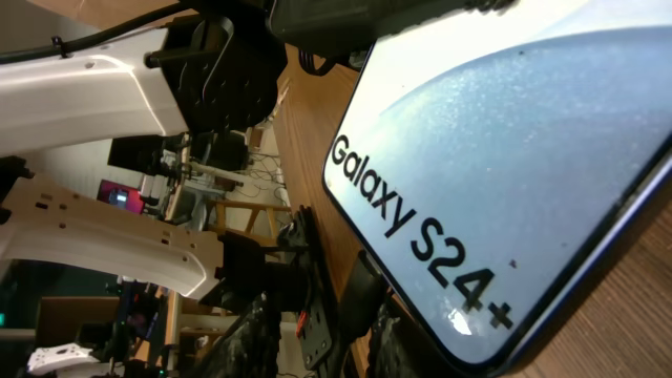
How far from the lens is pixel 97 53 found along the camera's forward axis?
0.707 ft

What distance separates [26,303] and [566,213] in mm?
4621

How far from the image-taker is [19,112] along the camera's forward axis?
210 mm

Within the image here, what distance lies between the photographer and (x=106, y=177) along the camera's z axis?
3.15 m

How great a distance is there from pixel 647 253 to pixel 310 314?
363 mm

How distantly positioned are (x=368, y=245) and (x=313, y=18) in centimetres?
6.6

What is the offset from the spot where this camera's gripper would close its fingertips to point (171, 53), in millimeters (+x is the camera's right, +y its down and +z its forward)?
(-97, -116, 110)

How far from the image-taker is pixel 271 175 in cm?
336.3

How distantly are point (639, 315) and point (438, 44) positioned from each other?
22.8cm

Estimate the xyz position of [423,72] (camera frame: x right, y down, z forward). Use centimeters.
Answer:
(2.0, -2.5, 7.4)

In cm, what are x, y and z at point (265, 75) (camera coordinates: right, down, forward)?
(-4.3, -7.0, 21.3)

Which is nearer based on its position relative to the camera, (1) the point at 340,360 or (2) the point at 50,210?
(2) the point at 50,210

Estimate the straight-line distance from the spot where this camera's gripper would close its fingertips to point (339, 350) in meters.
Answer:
0.35

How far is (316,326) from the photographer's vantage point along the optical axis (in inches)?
17.33

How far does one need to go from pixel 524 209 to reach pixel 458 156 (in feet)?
0.05

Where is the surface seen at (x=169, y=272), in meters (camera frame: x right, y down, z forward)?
(-0.171, 0.089, 0.354)

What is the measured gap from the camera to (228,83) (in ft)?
0.69

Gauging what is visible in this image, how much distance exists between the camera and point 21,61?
0.718 feet

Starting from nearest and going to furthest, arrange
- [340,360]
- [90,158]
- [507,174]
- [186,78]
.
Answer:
[507,174] → [186,78] → [340,360] → [90,158]

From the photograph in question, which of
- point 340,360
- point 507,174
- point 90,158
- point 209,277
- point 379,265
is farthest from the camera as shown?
point 90,158

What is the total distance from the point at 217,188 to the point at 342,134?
11.009ft

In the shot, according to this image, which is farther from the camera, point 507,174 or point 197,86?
point 197,86

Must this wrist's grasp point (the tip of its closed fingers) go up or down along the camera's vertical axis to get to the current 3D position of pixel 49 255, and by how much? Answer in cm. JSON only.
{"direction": "down", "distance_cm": 2.5}

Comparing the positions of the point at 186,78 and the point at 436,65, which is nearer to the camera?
the point at 436,65

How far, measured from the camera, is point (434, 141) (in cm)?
6.8

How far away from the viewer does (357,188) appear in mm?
87

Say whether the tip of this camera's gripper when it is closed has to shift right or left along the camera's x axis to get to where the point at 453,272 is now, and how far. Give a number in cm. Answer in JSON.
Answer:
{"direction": "right", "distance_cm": 2.1}
